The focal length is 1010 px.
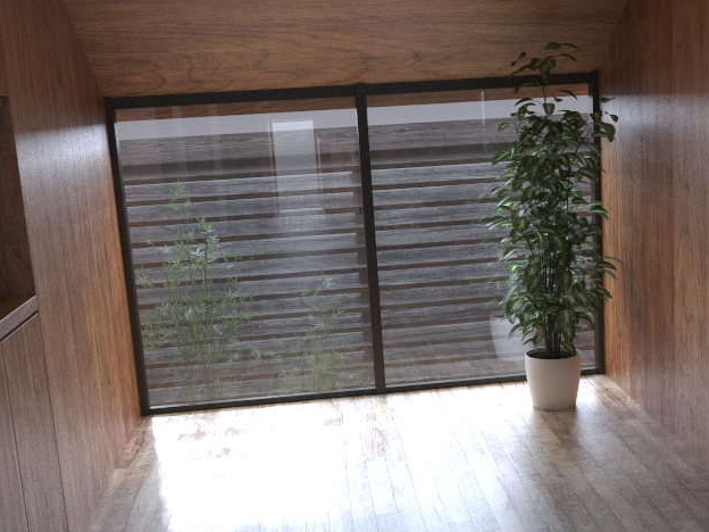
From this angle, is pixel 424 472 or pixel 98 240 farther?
pixel 98 240

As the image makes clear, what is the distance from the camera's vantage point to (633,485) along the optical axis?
3700 mm

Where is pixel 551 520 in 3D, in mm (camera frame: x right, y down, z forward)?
(691, 892, 3466)

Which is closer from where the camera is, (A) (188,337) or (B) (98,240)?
(B) (98,240)

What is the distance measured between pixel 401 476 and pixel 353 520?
430 mm

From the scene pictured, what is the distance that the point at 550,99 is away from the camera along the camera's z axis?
4.99 meters

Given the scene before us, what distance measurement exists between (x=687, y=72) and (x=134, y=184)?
262cm

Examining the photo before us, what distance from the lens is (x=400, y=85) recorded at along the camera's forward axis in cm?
492

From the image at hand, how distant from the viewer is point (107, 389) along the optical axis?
14.3 ft

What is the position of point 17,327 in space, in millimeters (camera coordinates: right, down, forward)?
(-1027, 192, 3179)

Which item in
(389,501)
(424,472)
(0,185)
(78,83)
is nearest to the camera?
(0,185)

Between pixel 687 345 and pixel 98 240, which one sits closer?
pixel 687 345

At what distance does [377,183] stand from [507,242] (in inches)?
29.6

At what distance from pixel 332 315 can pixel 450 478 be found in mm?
1396

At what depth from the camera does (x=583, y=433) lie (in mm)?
4314

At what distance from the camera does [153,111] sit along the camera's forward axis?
4904 millimetres

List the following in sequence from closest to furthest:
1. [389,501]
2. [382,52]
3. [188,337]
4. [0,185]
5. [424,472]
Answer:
[0,185], [389,501], [424,472], [382,52], [188,337]

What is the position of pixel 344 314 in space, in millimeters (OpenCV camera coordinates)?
(-47, 245, 5107)

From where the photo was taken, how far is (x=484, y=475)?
3.93 meters

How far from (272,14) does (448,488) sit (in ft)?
6.92

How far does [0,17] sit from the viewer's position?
3286 millimetres

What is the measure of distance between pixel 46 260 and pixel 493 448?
194cm

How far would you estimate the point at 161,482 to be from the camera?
13.6 feet
